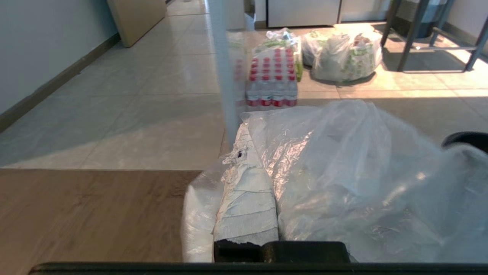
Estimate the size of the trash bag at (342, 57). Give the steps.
Real size ≈ 39.6 cm
Endpoints: (315, 59), (381, 55)
Apparent size = sqrt((381 - 315)^2 + (59 - 55)^2) = 66 px
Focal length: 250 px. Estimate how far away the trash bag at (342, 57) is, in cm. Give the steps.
Distance from the camera = focal length * real size / apparent size = 250 * 39.6 / 66 = 150.0 cm
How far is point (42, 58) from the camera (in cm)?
156.6
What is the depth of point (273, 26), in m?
2.368
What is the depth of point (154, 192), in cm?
95.2
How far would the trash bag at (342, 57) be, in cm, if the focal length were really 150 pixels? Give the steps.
Distance from the camera = focal length * real size / apparent size = 150 * 39.6 / 66 = 90.0 cm
